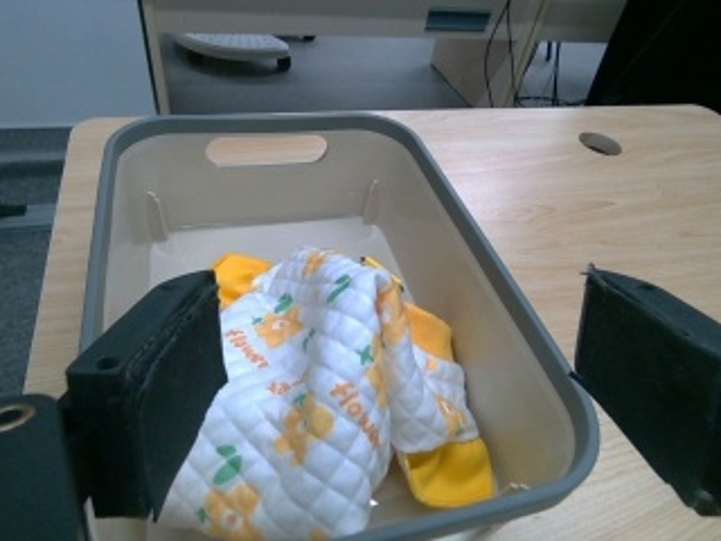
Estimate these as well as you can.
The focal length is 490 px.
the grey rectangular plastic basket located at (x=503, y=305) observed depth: 9.7 inches
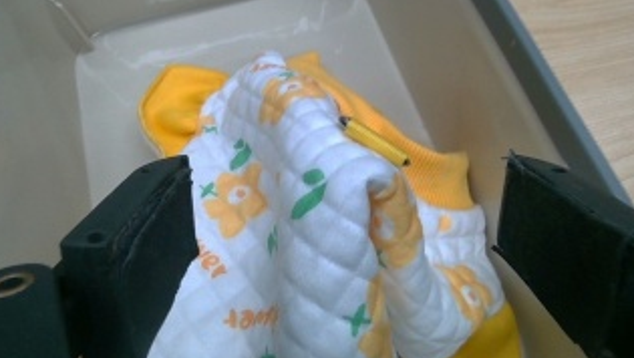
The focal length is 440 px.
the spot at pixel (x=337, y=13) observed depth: 10.1 inches
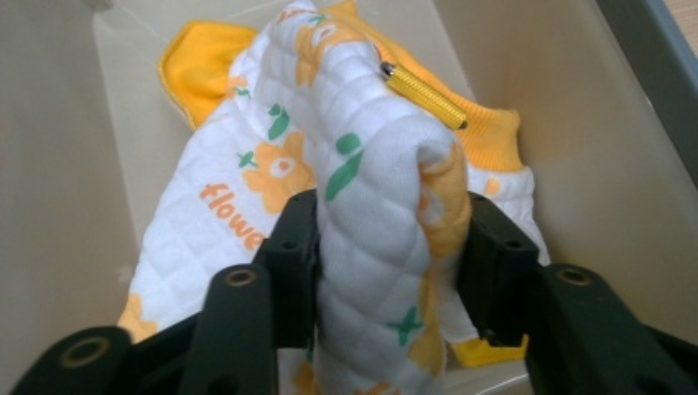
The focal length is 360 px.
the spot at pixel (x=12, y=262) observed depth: 4.1 inches
